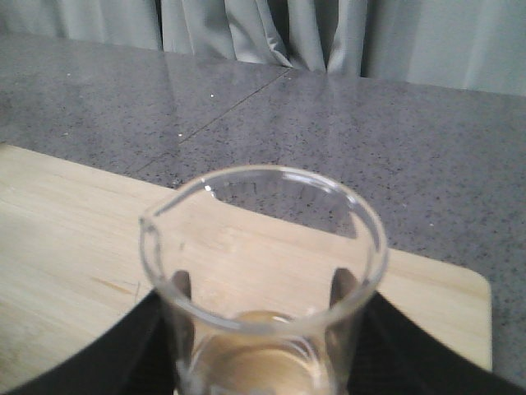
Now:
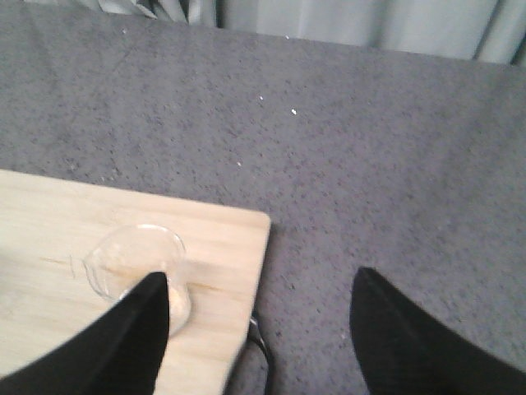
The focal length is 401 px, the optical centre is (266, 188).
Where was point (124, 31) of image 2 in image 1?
[257, 75]
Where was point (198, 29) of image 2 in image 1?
[339, 76]
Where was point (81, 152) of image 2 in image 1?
[189, 169]
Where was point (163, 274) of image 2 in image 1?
on the gripper
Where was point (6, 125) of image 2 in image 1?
[113, 136]
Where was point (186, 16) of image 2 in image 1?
[326, 66]
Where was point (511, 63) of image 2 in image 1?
out of view
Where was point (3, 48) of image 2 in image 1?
[133, 79]
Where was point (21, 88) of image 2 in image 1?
[140, 108]
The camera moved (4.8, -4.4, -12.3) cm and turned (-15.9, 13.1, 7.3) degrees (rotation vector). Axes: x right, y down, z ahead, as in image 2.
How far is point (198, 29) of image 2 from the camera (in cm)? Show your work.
In image 1: (339, 76)
Lens distortion: small
With the camera's turn undone = (339, 76) rotated by (15.9, -13.1, -7.3) degrees = (225, -59)
Shift in y = -59 − 29 = -88 px
Pixels from centre = -59 − 188 = -247 px
Depth = (focal length × move down − pixels from centre × move ahead) / shift = (401 × (-4.4) − (-247) × (-12.3)) / (-88) = (-1764.4 − 3038.1) / (-88) = -4802.5 / (-88) = 54.6 cm
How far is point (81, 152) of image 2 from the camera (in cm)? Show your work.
In image 1: (189, 169)
Lens distortion: small
With the camera's turn undone = (189, 169) rotated by (15.9, -13.1, -7.3) degrees = (71, 65)
Shift in y = 65 − 152 = -87 px
Pixels from centre = 65 − 188 = -123 px
Depth = (focal length × move down − pixels from centre × move ahead) / shift = (401 × (-4.4) − (-123) × (-12.3)) / (-87) = (-1764.4 − 1512.9) / (-87) = -3277.3 / (-87) = 37.7 cm
